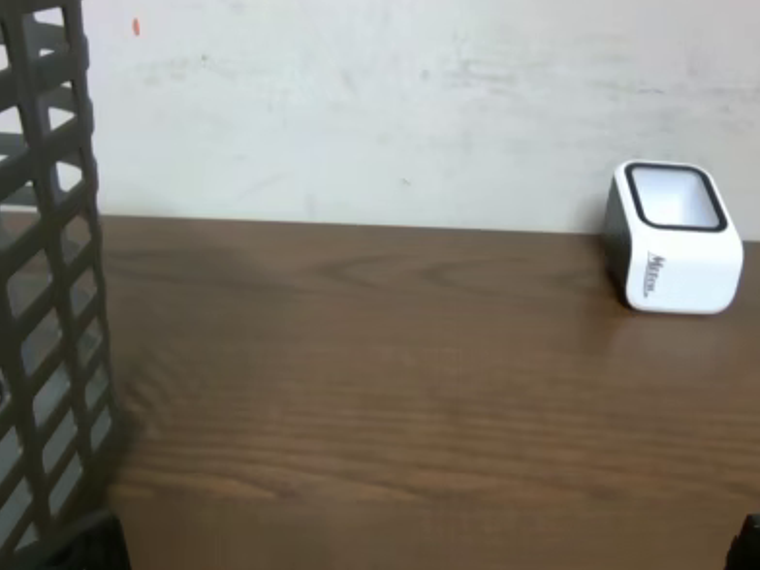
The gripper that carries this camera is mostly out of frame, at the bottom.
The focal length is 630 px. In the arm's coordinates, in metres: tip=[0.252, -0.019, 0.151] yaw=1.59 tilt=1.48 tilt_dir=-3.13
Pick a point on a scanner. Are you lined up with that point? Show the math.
Scanner: pixel (675, 239)
Going straight down, the gripper lands: below the picture
Error right in the picture ≈ 0.195 m
Error up in the picture ≈ 0.372 m
Picture right, in the arm's axes = (cos(yaw), sin(yaw)) = (cos(1.59), sin(1.59)) = (-0.019, 1.000)
Picture up, in the arm's axes = (-sin(yaw), cos(yaw)) = (-1.000, -0.019)
Move = error right × picture right + error up × picture up = 0.195 × (-0.019, 1.000) + 0.372 × (-1.000, -0.019) = (-0.376, 0.188) m
New position = tip + move = (0.252, -0.019) + (-0.376, 0.188) = (-0.124, 0.169) m
Distance to move = √((-0.376)² + 0.188²) = 0.420 m
Lined up (within 0.02 m)? 0.420 ≥ 0.02, so no
